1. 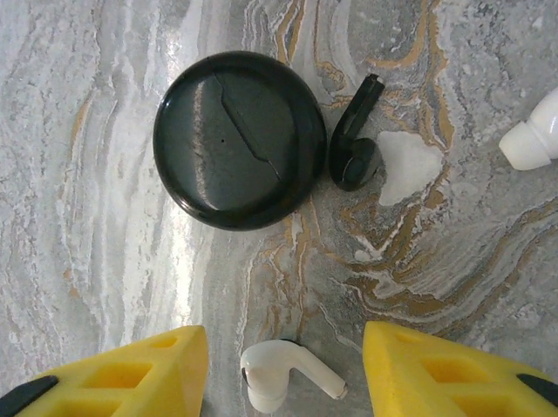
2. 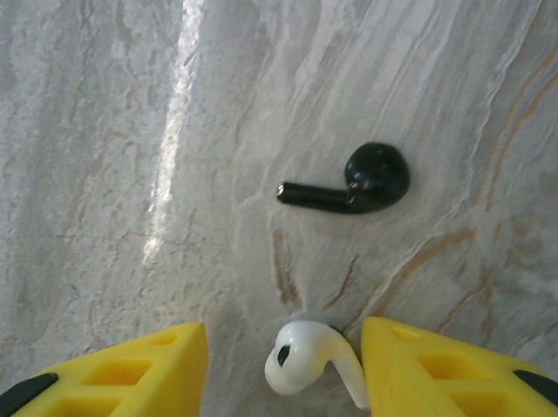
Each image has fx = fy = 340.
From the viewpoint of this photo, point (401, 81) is 3.3 inches away.
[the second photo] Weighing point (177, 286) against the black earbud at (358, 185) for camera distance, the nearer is the black earbud at (358, 185).
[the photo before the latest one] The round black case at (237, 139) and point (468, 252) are 2.8 inches apart.
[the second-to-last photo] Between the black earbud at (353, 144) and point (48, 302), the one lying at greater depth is point (48, 302).
